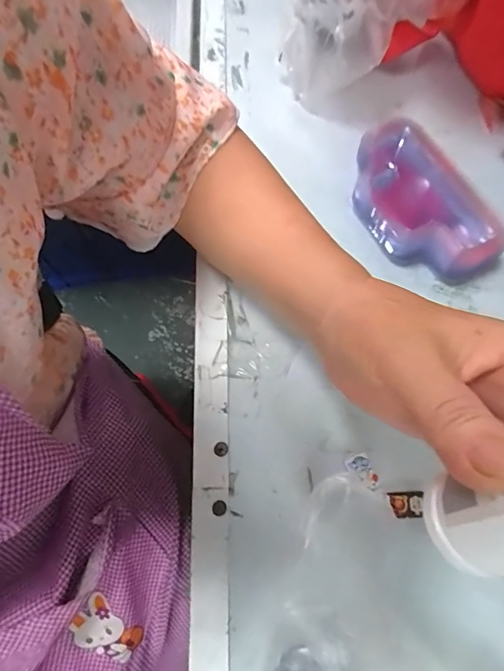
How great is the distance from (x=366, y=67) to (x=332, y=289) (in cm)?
23.7

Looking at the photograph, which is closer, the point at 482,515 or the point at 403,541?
the point at 482,515

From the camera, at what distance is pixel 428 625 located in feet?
0.716

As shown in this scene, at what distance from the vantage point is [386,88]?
40.4 cm

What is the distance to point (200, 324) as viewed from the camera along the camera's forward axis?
31.6cm

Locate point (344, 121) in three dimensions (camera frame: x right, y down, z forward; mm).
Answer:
(82, -186, 381)

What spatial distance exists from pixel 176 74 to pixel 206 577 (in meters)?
0.312

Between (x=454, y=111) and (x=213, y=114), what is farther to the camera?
(x=454, y=111)

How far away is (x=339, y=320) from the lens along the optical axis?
0.191 meters

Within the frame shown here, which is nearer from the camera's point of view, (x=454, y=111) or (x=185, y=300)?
(x=454, y=111)

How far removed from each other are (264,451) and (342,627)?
0.378 feet

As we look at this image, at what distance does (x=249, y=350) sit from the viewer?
1.014ft

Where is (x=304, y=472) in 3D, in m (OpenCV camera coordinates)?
(0.036, 0.097, 0.276)

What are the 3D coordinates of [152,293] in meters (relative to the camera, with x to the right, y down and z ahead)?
(-0.248, -0.099, 1.035)

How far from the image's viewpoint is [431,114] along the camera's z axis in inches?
15.73

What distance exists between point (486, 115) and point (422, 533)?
0.364 m

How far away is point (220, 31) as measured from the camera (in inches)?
16.80

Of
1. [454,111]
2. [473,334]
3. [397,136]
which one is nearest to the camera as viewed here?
[473,334]

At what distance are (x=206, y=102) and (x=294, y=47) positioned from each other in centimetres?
16.2

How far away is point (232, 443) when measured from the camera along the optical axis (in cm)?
28.2

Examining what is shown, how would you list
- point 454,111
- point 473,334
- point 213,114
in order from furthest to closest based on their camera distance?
point 454,111
point 213,114
point 473,334

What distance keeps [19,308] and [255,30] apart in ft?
1.247

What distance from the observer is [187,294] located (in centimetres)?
102.8
